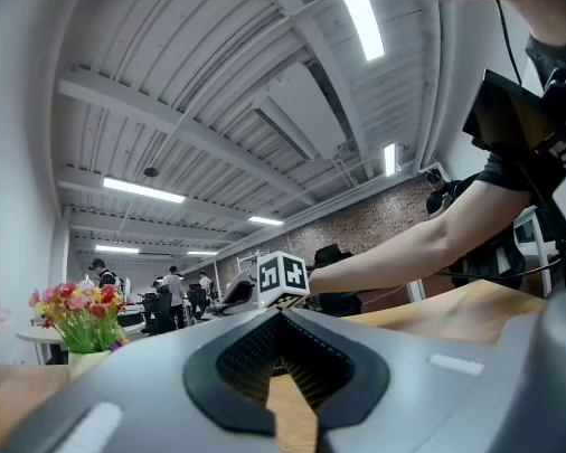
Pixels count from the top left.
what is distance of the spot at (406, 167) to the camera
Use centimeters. 373.3 centimeters
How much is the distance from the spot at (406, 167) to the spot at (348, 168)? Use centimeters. 176.5 centimeters
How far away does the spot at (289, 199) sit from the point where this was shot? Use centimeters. 408.1 centimeters
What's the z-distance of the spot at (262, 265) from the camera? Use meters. 0.294 meters
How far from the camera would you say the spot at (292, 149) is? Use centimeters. 288.2 centimeters
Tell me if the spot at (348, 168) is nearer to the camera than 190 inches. yes
